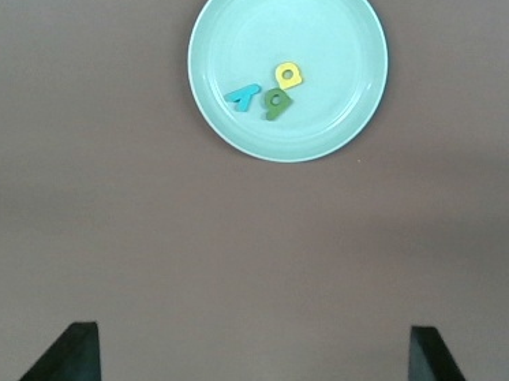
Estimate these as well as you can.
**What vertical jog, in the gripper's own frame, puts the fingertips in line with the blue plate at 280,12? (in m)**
0.15 up

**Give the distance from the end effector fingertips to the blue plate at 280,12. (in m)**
0.42

